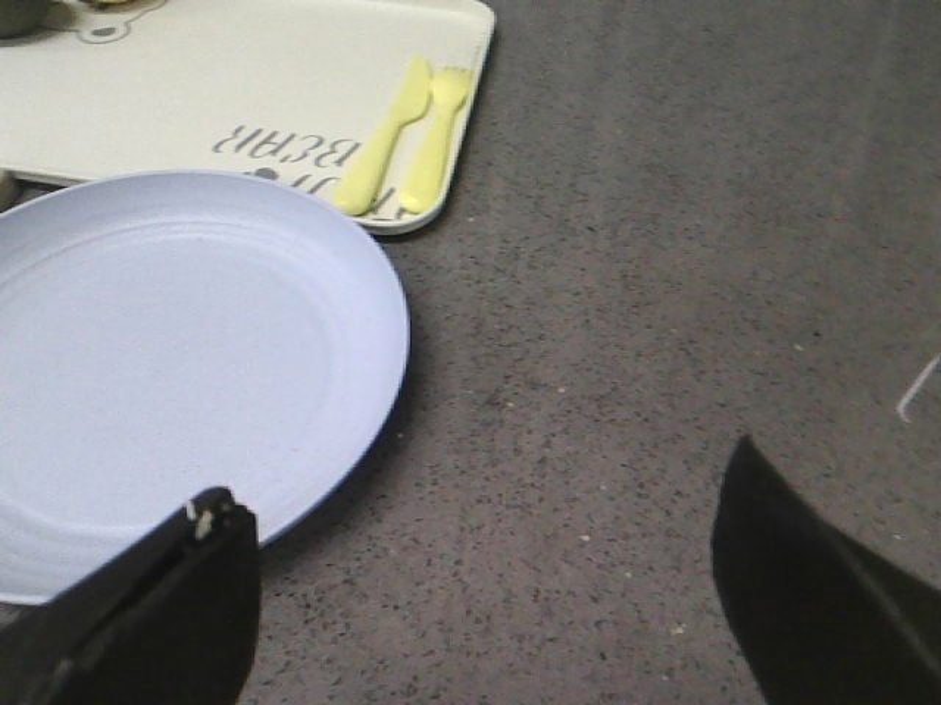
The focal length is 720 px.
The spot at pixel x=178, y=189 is 2.4 centimeters above the countertop.
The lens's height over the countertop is 26.9 centimeters.
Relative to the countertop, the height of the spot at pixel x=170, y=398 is 0.0 centimeters.
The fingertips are 16.0 centimeters off the countertop.
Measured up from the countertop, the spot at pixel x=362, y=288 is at 1.9 centimeters.
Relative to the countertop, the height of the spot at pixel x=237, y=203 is 2.0 centimeters.
